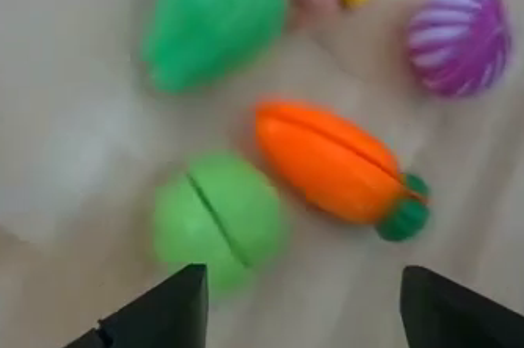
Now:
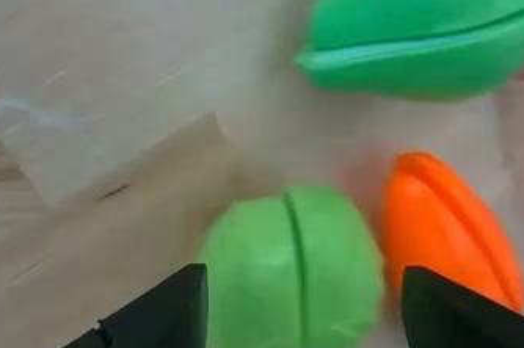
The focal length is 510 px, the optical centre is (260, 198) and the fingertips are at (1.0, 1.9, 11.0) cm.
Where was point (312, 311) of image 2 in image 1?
[235, 235]
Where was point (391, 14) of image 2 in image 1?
[183, 26]
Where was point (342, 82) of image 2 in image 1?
[181, 81]
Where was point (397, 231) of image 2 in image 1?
[278, 159]
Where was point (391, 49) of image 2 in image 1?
[194, 46]
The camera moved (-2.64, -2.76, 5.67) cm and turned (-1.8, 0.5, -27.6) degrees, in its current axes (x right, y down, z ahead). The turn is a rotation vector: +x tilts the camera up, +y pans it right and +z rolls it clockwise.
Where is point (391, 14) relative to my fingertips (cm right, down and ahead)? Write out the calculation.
In image 1: (183, 26)
Lens distortion: small
Without the rotation = (183, 26) rotated by (1.8, -0.5, 27.6) degrees = (271, -9)
Disparity in x = 271 - 391 = -120 px
Pixels from centre = 271 - 260 = 11 px
Depth = (focal length · move right - pixels from centre · move ahead) / disparity = (510 · (-2.64) - 11 · 5.67) / (-120) = (-1346.4 - 62.37) / (-120) = -1408.77 / (-120) = 11.7 cm
Right of the camera = (x - centre x) · depth / focal length = (391 - 260) · 11.7 / 510 = 3.0 cm
Down from the camera = (y - centre y) · depth / focal length = (14 - 198) · 11.7 / 510 = -4.2 cm
From the fingertips = (right, down, depth) - fingertips = (3.0, -4.2, 11.7) - (1.0, 1.9, 11.0) = (2.0, -6.1, 0.7) cm
Between the fingers? no
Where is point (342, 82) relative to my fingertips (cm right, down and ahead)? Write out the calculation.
In image 1: (181, 81)
Lens distortion: small
Without the rotation = (181, 81) rotated by (1.8, -0.5, 27.6) degrees = (244, 40)
Disparity in x = 244 - 342 = -98 px
Pixels from centre = 244 - 260 = -16 px
Depth = (focal length · move right - pixels from centre · move ahead) / disparity = (510 · (-2.64) - (-16) · 5.67) / (-98) = (-1346.4 - (-90.72)) / (-98) = -1255.68 / (-98) = 12.8 cm
Right of the camera = (x - centre x) · depth / focal length = (342 - 260) · 12.8 / 510 = 2.1 cm
Down from the camera = (y - centre y) · depth / focal length = (82 - 198) · 12.8 / 510 = -2.9 cm
From the fingertips = (right, down, depth) - fingertips = (2.1, -2.9, 12.8) - (1.0, 1.9, 11.0) = (1.1, -4.8, 1.8) cm
Between the fingers? no
